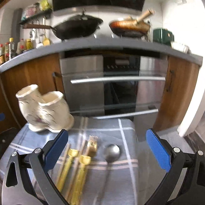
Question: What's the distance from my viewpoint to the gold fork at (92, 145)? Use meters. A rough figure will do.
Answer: 0.25 meters

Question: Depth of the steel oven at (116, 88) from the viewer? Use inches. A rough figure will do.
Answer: 20 inches

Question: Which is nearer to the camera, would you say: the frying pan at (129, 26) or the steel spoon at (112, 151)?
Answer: the steel spoon

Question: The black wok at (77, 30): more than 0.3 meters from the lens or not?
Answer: yes

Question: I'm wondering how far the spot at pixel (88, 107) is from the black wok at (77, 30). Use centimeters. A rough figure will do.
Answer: 50 centimeters

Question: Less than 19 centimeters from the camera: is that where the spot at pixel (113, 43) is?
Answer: no

